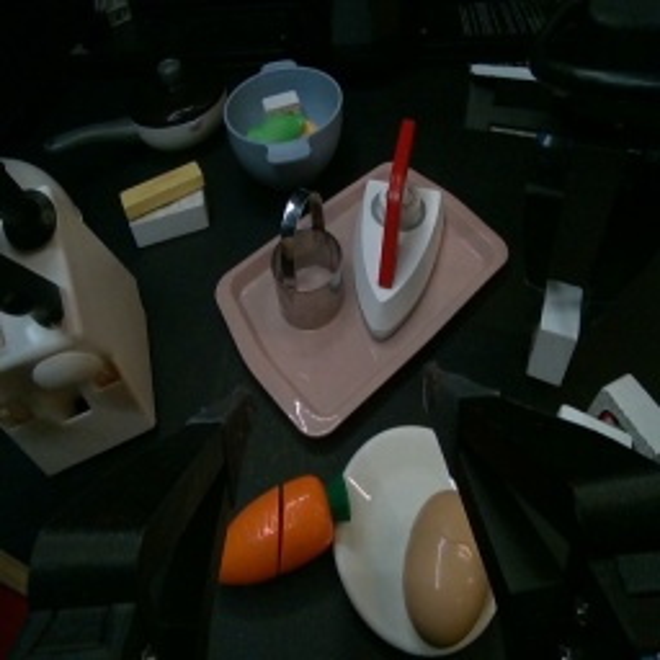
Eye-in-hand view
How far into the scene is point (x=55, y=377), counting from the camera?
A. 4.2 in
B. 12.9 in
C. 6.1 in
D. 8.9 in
D
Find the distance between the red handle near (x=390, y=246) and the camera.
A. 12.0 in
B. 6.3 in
A
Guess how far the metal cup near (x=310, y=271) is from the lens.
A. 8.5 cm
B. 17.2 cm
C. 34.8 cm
C
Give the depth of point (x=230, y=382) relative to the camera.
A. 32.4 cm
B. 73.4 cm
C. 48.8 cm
A
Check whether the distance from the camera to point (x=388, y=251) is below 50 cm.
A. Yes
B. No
A
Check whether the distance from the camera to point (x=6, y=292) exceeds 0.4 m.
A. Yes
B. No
B
